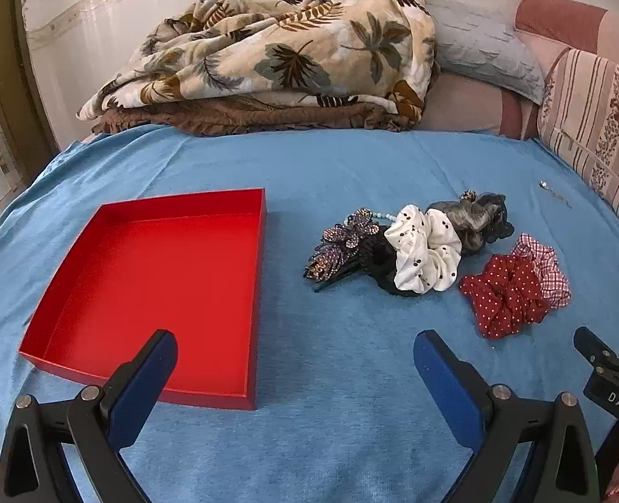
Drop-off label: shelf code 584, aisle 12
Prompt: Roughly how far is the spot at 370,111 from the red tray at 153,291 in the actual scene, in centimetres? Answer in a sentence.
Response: The distance of the spot at 370,111 from the red tray at 153,291 is about 53.0 centimeters.

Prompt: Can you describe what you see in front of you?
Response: I see a bed with a blue cover, with an empty red tray on the left and a group of scrunchies and hair accessories on the right. Behind them are a bunched-up blanket with a leaf pattern and some pillows. My dark gripper fingers with blue pads show along the bottom.

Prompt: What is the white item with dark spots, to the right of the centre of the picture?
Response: A scrunchie

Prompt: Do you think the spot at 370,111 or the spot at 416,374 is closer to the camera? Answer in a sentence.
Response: For the spot at 370,111 versus the spot at 416,374, closer to the camera is the spot at 416,374.

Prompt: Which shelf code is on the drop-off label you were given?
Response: Shelf code 584

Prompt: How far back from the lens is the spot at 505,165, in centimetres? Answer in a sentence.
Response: The distance between the lens and the spot at 505,165 is 44.9 centimeters.

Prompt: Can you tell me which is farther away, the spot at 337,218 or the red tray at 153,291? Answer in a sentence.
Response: As for the spot at 337,218 and the red tray at 153,291, the farther away is the spot at 337,218.

